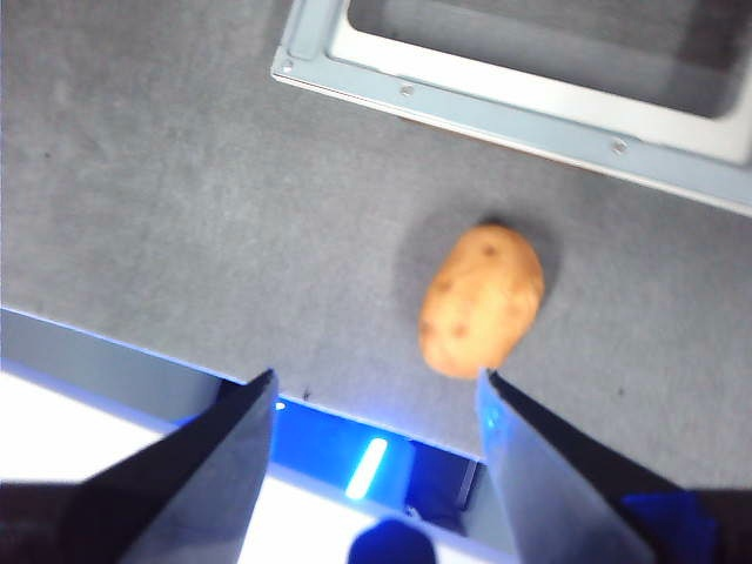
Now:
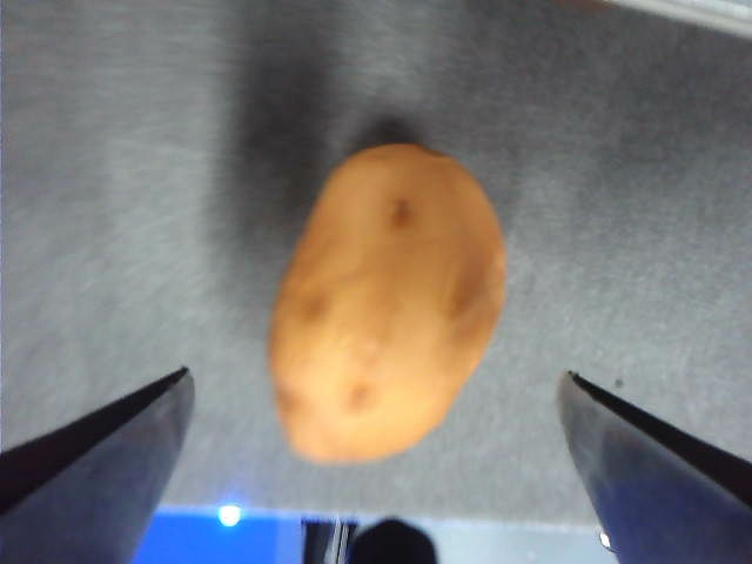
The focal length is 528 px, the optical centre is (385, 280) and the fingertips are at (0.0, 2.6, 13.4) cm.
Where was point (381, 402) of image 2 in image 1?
[470, 335]
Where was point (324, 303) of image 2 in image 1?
[449, 284]
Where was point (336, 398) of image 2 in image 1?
[449, 330]
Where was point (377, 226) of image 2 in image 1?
[478, 254]
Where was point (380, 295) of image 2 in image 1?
[475, 282]
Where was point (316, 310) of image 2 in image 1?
[445, 287]
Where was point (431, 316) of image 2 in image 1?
[498, 295]
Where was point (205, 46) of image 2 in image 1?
[413, 178]
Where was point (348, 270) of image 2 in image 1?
[462, 271]
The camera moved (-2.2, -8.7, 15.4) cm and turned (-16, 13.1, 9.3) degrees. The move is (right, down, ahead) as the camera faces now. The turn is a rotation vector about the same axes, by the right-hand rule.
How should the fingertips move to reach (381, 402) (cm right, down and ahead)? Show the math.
Match in image 1: (470, 335)
Lens distortion: small
Corrected for the turn = (470, 335) rotated by (16, -13.1, -9.3) degrees = (344, 182)
Disparity in y = 182 - 402 = -220 px
Pixels from centre = 182 - 280 = -98 px
Depth = (focal length * move down - pixels from centre * move ahead) / disparity = (528 * (-8.7) - (-98) * 15.4) / (-220) = (-4593.6 - (-1509.2)) / (-220) = -3084.4 / (-220) = 14.0 cm
Right of the camera = (x - centre x) * depth / focal length = (381 - 385) * 14.0 / 528 = -0.1 cm
Down from the camera = (y - centre y) * depth / focal length = (402 - 280) * 14.0 / 528 = 3.2 cm
From the fingertips = (right, down, depth) - fingertips = (-0.1, 3.2, 14.0) - (0.0, 2.6, 13.4) = (-0.1, 0.6, 0.6) cm
Between the fingers? yes
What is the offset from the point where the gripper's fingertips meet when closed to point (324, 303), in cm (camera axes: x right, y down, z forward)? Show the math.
Match in image 1: (449, 284)
Lens distortion: small
Corrected for the turn = (449, 284) rotated by (16, -13.1, -9.3) degrees = (315, 132)
Disparity in y = 132 - 303 = -171 px
Pixels from centre = 132 - 280 = -148 px
Depth = (focal length * move down - pixels from centre * move ahead) / disparity = (528 * (-8.7) - (-148) * 15.4) / (-171) = (-4593.6 - (-2279.2)) / (-171) = -2314.4 / (-171) = 13.5 cm
Right of the camera = (x - centre x) * depth / focal length = (324 - 385) * 13.5 / 528 = -1.6 cm
Down from the camera = (y - centre y) * depth / focal length = (303 - 280) * 13.5 / 528 = 0.6 cm
From the fingertips = (right, down, depth) - fingertips = (-1.6, 0.6, 13.5) - (0.0, 2.6, 13.4) = (-1.6, -2.0, 0.1) cm
Between the fingers? maybe
